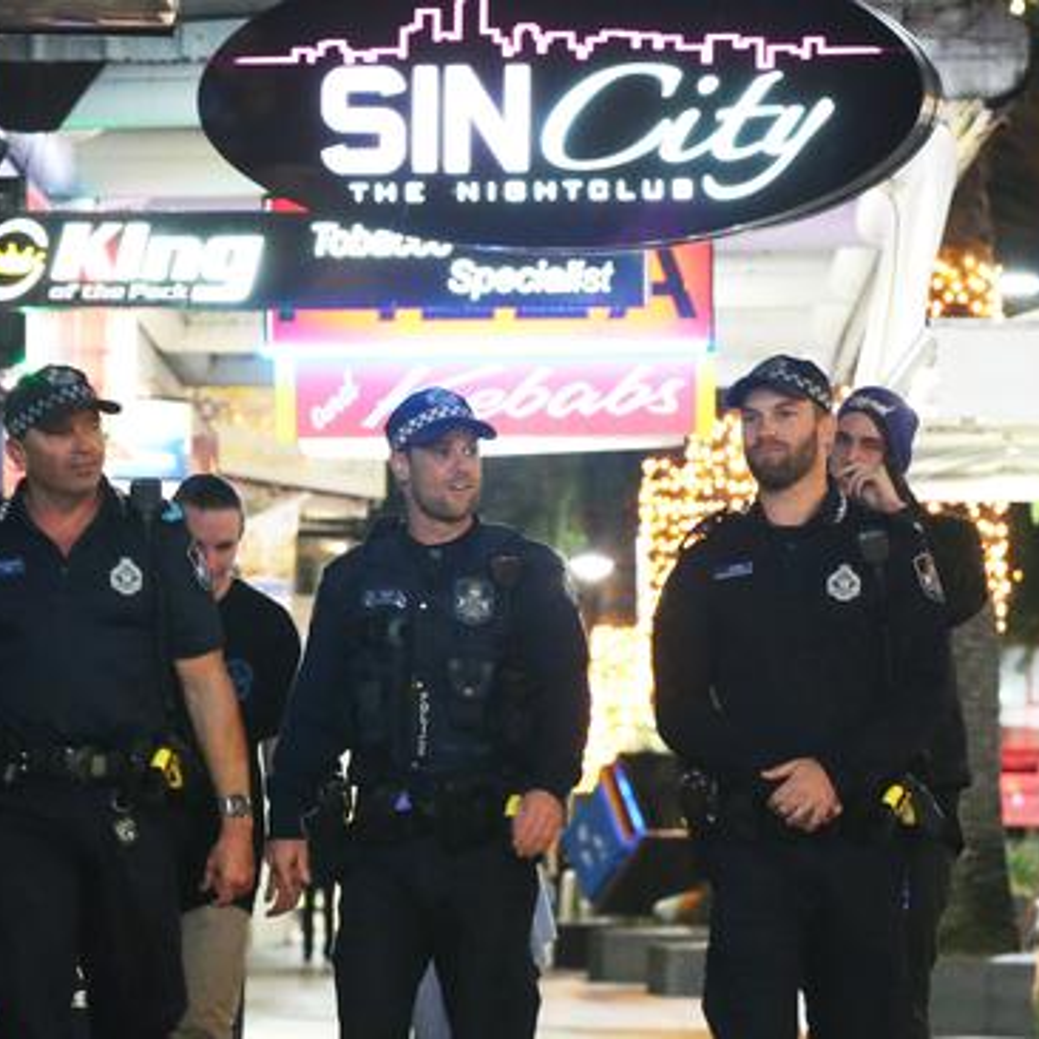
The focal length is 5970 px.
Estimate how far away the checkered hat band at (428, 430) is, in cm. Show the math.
Endpoints: (389, 441), (476, 416)
Actual size ≈ 22.4 cm
Size in pixels = √((476 - 389)² + (441 - 416)²) = 91 px
Depth = focal length × actual size / size in pixels = 5970 × 22.4 / 91 = 1469.5 cm
